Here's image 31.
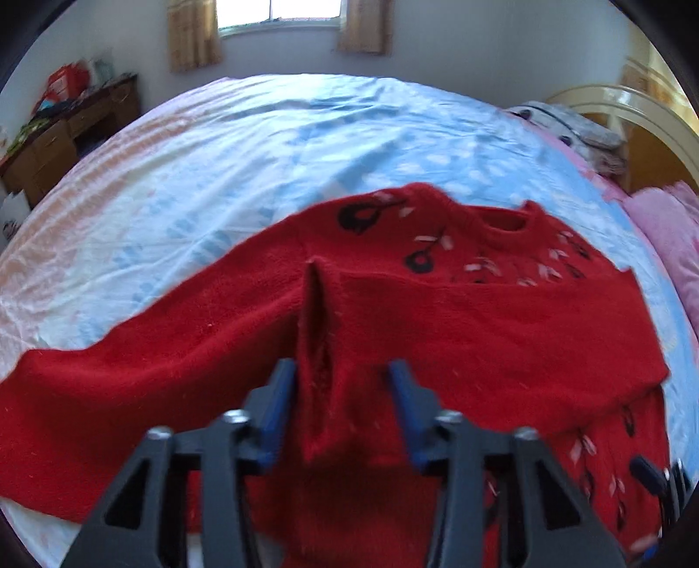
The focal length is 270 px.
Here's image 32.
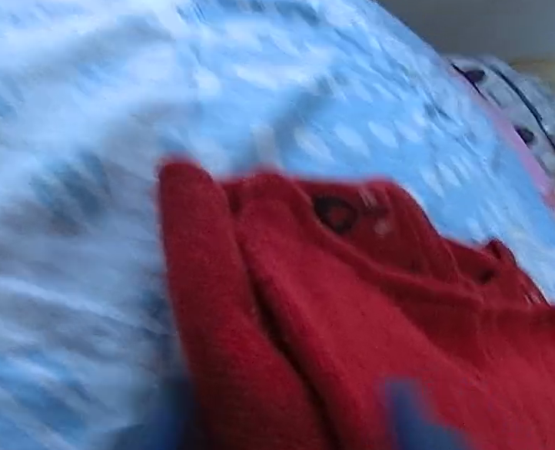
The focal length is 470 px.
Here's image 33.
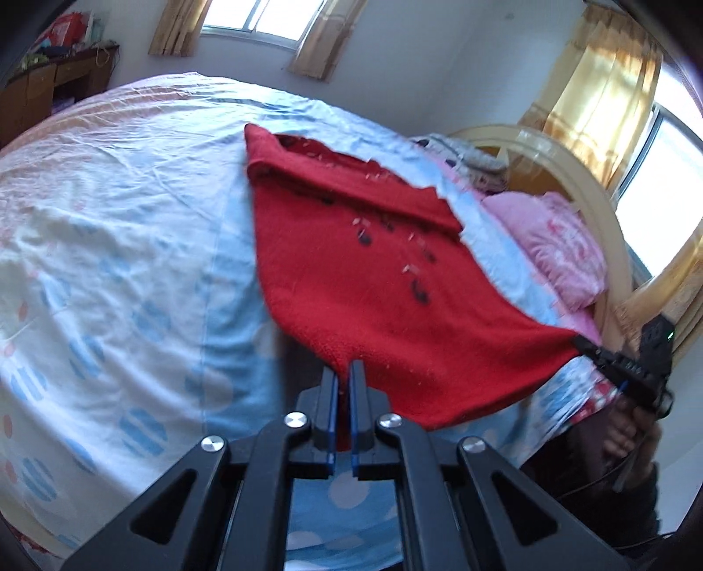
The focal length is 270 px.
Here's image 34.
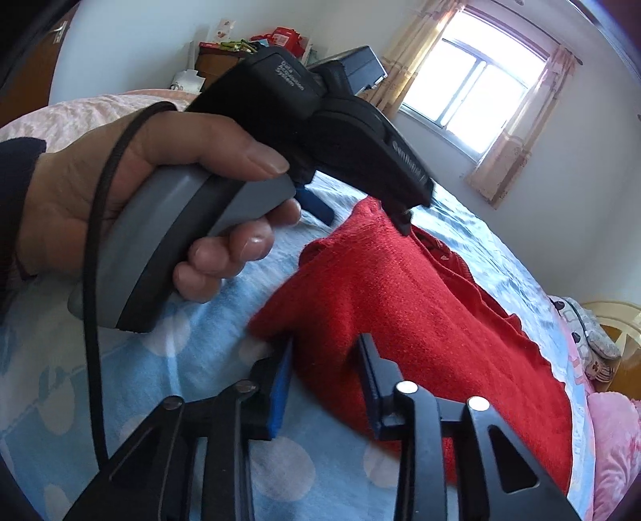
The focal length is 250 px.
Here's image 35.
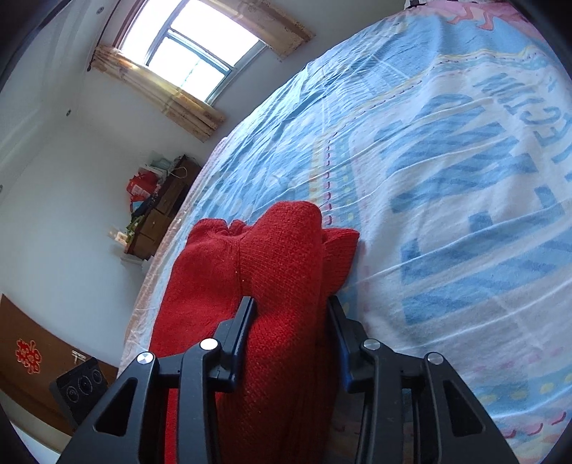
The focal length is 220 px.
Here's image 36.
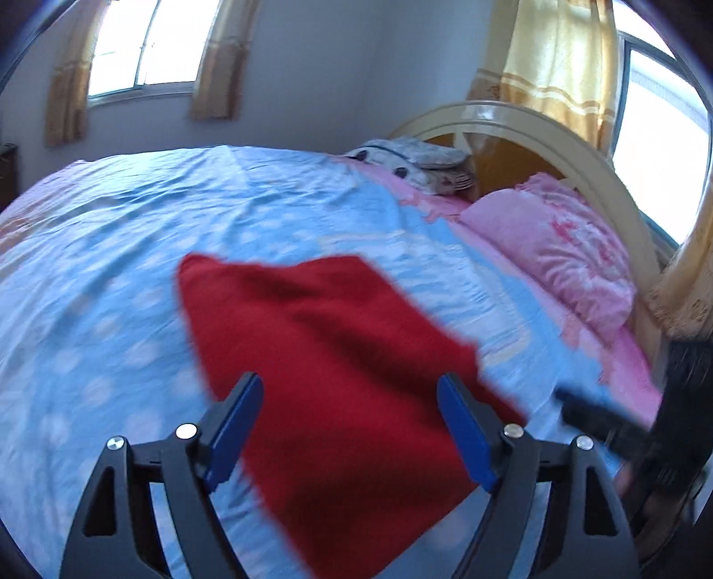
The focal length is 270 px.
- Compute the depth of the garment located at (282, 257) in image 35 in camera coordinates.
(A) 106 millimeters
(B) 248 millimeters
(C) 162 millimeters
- A
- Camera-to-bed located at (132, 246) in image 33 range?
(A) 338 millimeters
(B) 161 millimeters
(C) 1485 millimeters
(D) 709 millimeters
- B
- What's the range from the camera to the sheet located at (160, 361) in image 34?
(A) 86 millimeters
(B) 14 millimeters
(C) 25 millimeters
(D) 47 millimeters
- A
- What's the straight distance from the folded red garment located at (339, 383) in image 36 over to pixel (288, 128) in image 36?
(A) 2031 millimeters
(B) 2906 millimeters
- A
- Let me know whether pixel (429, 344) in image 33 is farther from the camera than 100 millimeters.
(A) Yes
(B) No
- A
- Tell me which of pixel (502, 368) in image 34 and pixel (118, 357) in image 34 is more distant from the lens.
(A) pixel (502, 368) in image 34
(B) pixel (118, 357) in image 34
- A
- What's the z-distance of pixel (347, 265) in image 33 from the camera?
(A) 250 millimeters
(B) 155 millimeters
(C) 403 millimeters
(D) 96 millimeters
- A
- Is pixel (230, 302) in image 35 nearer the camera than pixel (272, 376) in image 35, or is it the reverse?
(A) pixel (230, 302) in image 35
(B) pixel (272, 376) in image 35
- B
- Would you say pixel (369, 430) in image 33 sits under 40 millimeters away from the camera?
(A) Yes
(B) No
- B
